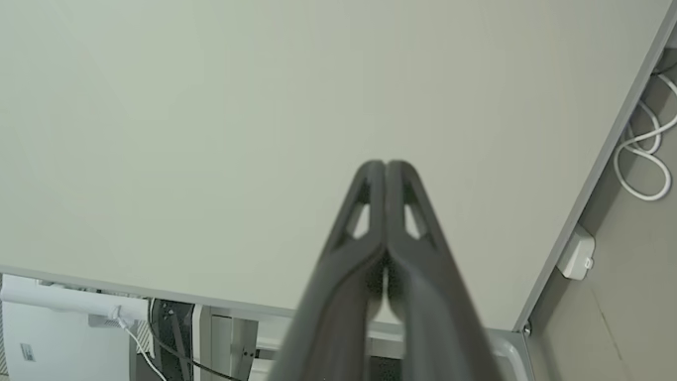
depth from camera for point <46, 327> 1.129 m
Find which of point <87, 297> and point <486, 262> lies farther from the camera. point <87, 297>
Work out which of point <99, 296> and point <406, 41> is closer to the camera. point <406, 41>
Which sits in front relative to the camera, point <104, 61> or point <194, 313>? point <104, 61>
